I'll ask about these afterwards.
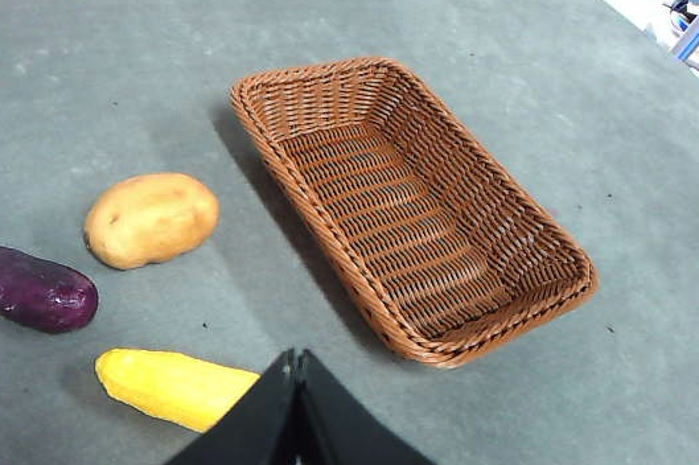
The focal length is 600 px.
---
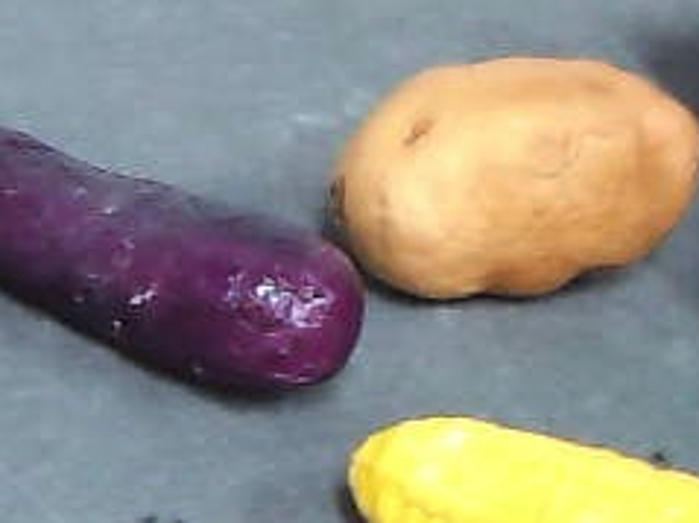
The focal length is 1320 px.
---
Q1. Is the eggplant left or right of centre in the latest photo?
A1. left

